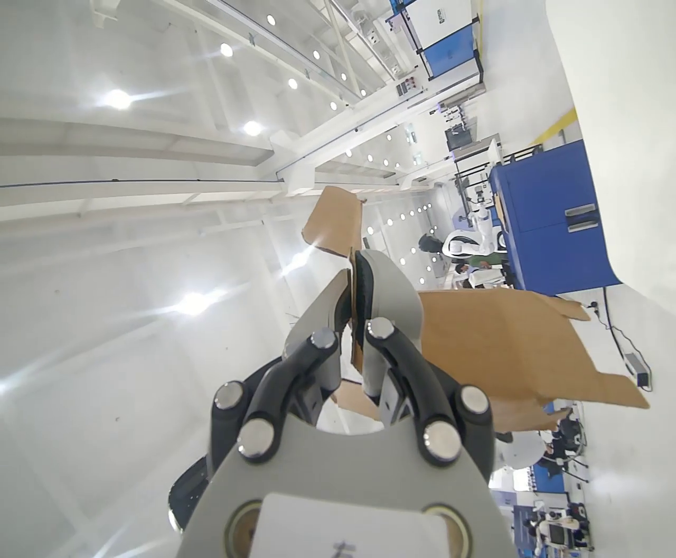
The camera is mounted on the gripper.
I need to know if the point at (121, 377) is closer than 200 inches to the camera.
Yes
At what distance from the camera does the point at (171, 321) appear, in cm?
It's 316.5 centimetres away.
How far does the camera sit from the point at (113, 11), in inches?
The depth is 94.0 inches.
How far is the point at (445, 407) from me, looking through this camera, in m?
Maybe 0.063 metres.
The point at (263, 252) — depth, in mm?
I'd say 4439 millimetres.
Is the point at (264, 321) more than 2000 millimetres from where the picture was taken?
Yes
